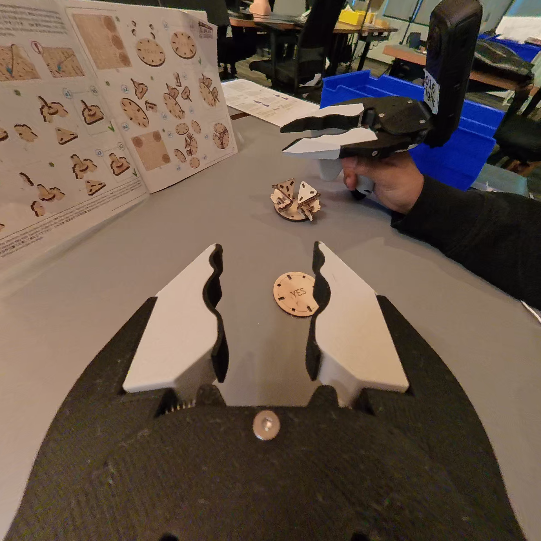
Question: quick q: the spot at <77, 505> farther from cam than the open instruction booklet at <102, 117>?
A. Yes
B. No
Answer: B

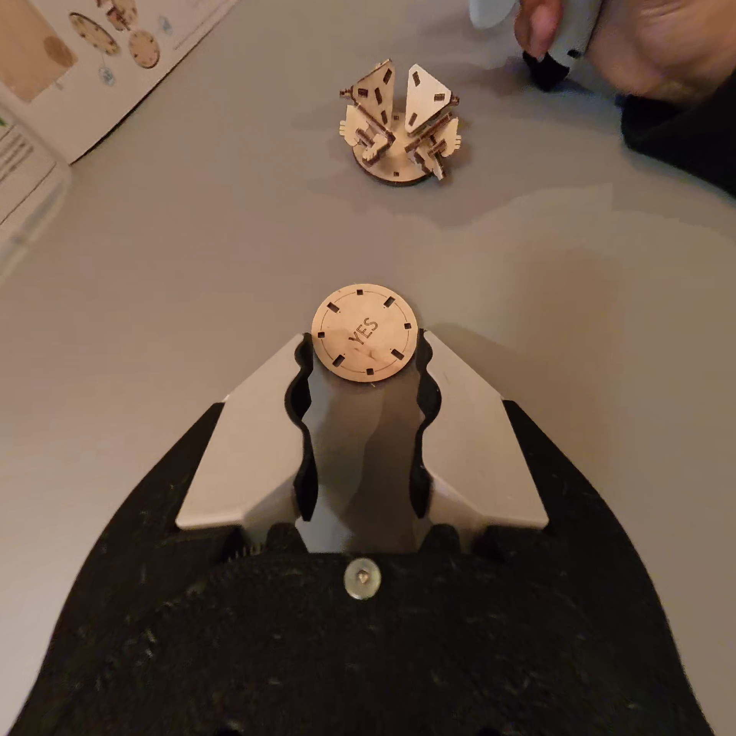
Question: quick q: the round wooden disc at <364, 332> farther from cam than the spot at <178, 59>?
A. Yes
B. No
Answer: B

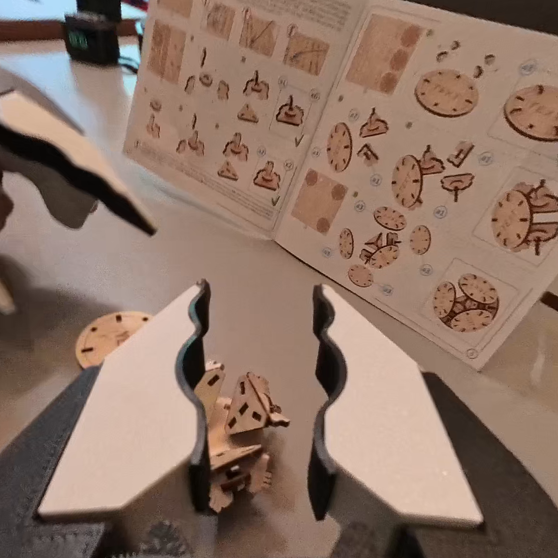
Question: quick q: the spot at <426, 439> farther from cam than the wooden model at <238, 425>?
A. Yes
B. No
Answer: B

